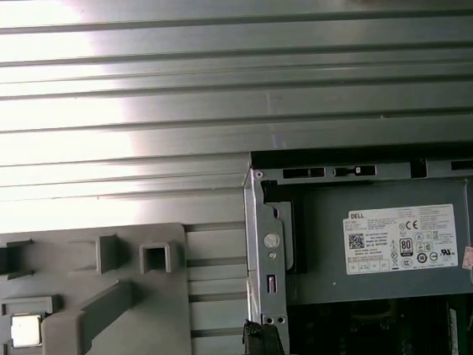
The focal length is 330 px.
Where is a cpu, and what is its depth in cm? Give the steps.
Location: (26, 331)
Endpoints: (26, 314), (26, 346)
Size in the image = 346 - 314 = 32 px
Actual size: about 3.5 cm
Distance = focal length * actual size / size in the image = 330 * 3.5 / 32 = 36.1 cm
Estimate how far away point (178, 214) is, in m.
0.38
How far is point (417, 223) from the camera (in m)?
0.23
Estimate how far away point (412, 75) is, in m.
0.39
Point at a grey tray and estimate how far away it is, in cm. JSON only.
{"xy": [167, 338], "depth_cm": 37.0}
